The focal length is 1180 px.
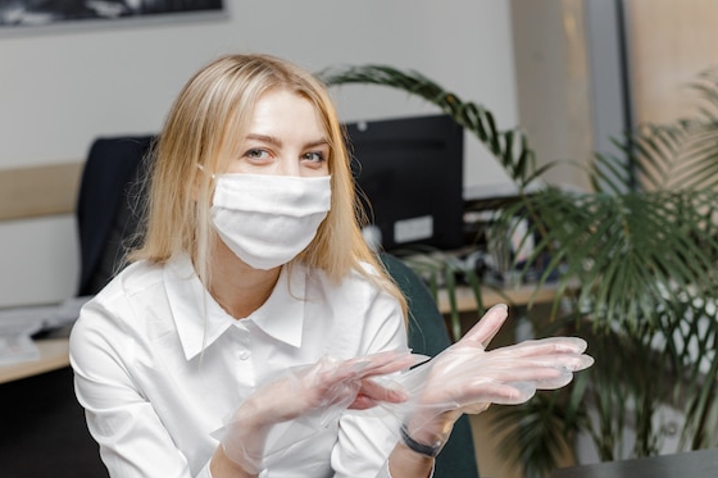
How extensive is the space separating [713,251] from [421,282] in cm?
90

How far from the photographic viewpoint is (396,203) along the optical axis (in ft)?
9.22

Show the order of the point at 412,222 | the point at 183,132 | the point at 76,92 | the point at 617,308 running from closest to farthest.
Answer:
the point at 183,132 < the point at 617,308 < the point at 412,222 < the point at 76,92

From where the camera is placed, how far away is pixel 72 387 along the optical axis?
269cm

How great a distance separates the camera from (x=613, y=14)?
12.5ft

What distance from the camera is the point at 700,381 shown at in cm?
269

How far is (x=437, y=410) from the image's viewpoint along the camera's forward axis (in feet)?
3.83

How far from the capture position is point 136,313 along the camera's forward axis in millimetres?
1478

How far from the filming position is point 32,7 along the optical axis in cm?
411

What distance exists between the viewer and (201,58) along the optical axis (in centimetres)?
427

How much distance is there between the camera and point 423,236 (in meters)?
2.88

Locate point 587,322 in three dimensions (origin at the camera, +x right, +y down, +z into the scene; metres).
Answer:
(0.51, 0.19, 2.63)

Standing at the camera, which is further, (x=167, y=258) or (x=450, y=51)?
(x=450, y=51)

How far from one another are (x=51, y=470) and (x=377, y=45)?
2.25 meters

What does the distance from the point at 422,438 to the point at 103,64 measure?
3.21 m

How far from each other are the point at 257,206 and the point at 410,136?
4.61 feet

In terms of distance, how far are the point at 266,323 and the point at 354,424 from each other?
171 mm

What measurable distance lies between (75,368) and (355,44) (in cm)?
308

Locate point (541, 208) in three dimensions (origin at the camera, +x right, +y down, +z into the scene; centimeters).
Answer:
(36, -6, 236)

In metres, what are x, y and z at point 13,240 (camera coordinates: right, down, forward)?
(-1.22, 0.00, 4.16)

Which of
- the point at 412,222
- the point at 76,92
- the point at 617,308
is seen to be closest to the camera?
the point at 617,308

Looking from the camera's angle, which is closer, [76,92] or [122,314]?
[122,314]

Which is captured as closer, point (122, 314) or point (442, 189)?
point (122, 314)
